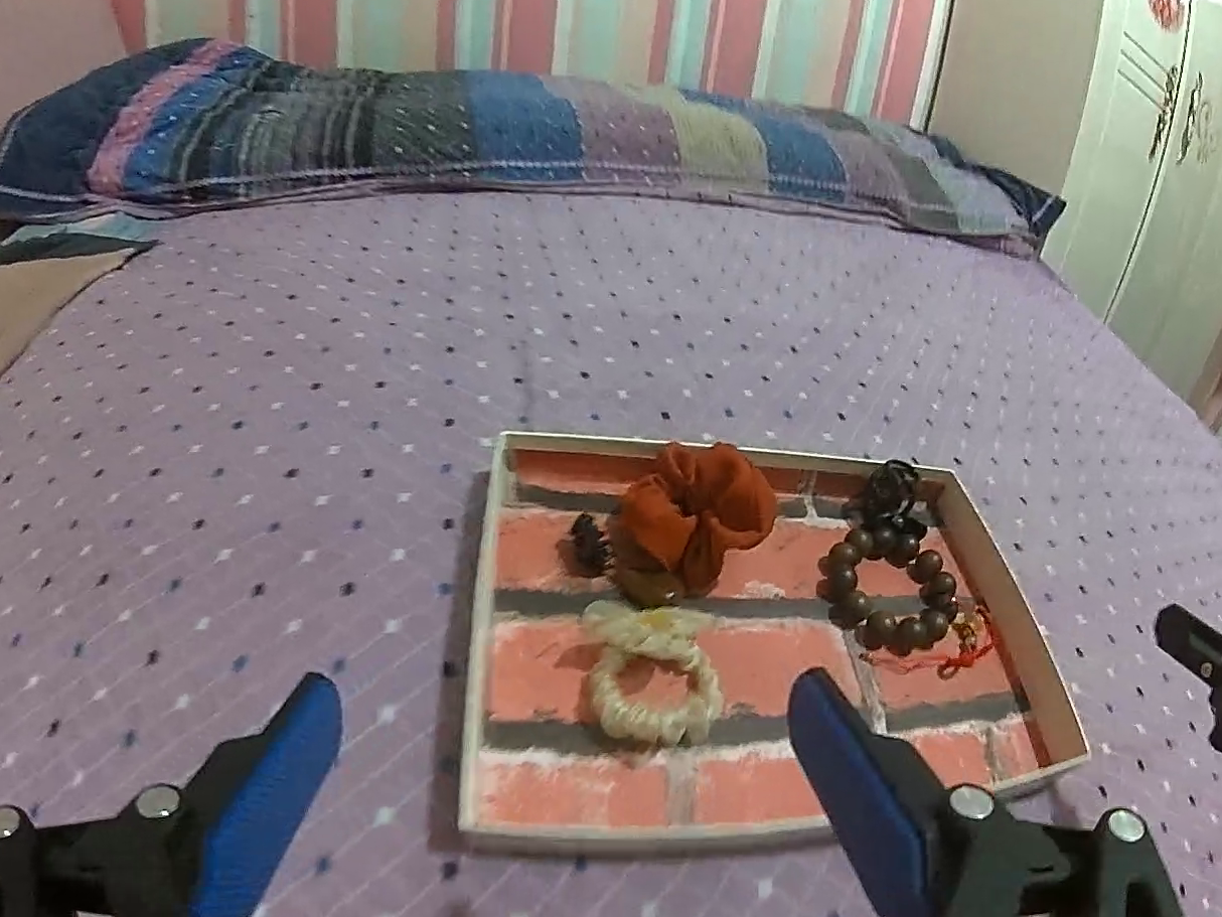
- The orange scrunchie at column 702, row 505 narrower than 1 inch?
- no
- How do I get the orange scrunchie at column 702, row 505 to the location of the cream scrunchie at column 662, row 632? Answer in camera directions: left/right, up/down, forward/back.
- left 1.1 inches / down 2.4 inches / back 1.7 inches
